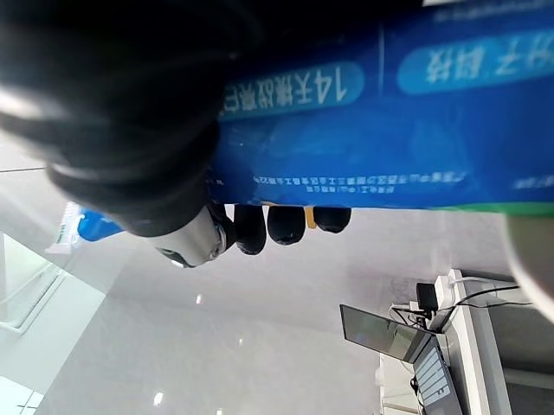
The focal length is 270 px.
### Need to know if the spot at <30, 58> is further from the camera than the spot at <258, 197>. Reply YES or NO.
NO

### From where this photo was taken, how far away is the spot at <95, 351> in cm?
180.4 cm

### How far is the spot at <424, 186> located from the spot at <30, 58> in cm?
9.2 cm

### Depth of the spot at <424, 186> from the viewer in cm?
7.8 cm

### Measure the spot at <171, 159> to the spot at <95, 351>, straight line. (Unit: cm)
223.0 cm

